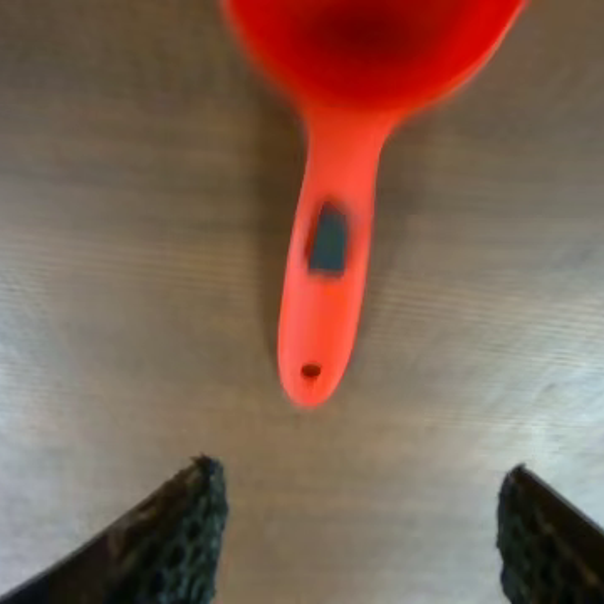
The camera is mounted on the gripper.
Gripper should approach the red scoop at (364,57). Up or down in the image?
Up
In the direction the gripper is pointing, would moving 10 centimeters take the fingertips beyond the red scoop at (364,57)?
Yes
